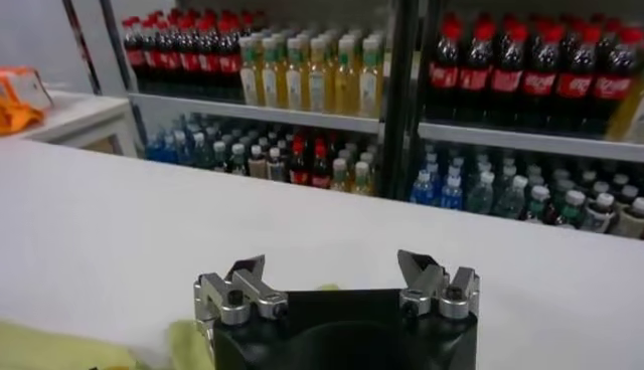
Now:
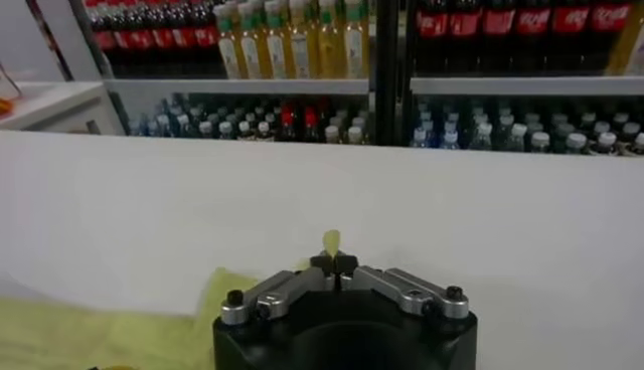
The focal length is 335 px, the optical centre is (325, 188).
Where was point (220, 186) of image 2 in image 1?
[229, 223]
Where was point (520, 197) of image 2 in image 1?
[504, 265]
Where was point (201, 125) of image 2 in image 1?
[215, 144]
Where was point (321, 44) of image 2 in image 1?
[337, 83]
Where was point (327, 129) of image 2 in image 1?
[335, 161]
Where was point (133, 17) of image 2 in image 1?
[163, 40]
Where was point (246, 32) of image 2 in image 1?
[267, 64]
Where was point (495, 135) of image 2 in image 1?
[497, 183]
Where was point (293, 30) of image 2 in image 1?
[312, 67]
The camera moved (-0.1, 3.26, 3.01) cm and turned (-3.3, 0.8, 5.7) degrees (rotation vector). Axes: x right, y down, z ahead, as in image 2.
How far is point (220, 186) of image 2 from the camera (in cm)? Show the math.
In image 1: (229, 223)
Lens distortion: small
Corrected for the turn = (229, 223) rotated by (3.3, -0.8, -5.7) degrees = (227, 213)
Disparity in y = 213 - 186 = 27 px
Pixels from centre = 213 - 188 = 25 px
Depth = (focal length * move down - pixels from centre * move ahead) / disparity = (335 * 3.26 - 25 * 3.01) / 27 = (1092.1 - 75.25) / 27 = 1016.85 / 27 = 37.7 cm
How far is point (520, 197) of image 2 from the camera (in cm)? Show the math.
In image 1: (504, 265)
Lens distortion: small
Corrected for the turn = (504, 265) rotated by (3.3, -0.8, -5.7) degrees = (502, 227)
Disparity in y = 227 - 197 = 30 px
Pixels from centre = 227 - 188 = 39 px
Depth = (focal length * move down - pixels from centre * move ahead) / disparity = (335 * 3.26 - 39 * 3.01) / 30 = (1092.1 - 117.39) / 30 = 974.71 / 30 = 32.5 cm
